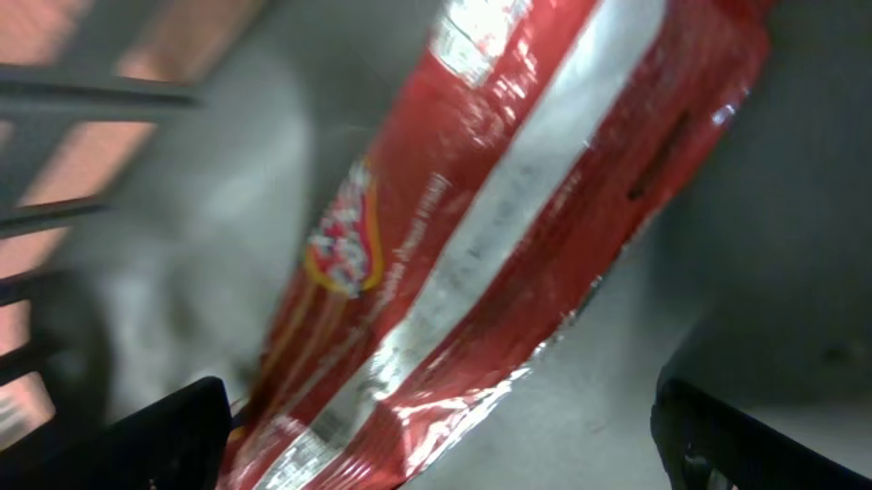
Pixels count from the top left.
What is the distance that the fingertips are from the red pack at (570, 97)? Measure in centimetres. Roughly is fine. I'd put it at 7 centimetres.
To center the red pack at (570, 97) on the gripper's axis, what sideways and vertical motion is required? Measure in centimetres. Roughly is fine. You'd move 2 centimetres right and 6 centimetres up.
